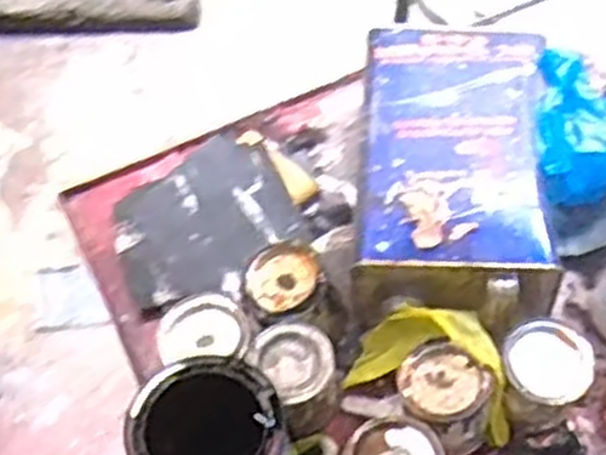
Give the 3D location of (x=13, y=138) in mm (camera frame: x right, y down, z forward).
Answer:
(-497, -153, 1710)

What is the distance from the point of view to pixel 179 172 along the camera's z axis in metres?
0.843

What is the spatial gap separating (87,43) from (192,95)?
0.831ft

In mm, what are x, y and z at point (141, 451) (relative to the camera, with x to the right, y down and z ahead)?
(-103, 147, 618)

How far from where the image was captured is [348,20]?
5.367ft

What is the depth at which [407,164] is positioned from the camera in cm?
73.7

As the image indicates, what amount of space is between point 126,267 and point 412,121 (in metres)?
0.279

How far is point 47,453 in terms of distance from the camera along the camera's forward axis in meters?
1.490

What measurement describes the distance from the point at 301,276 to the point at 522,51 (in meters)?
0.271

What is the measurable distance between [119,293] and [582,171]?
0.411 meters

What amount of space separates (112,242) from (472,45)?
0.359 meters

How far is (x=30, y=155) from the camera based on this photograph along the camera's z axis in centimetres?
170.0

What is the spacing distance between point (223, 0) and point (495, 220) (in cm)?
119.0

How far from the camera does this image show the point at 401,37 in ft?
2.678

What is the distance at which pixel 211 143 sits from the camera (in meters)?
0.853

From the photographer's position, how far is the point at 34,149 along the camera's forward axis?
1.700m

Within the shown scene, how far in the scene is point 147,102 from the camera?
172.6 centimetres

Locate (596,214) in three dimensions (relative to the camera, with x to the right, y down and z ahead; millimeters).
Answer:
(255, -12, 770)
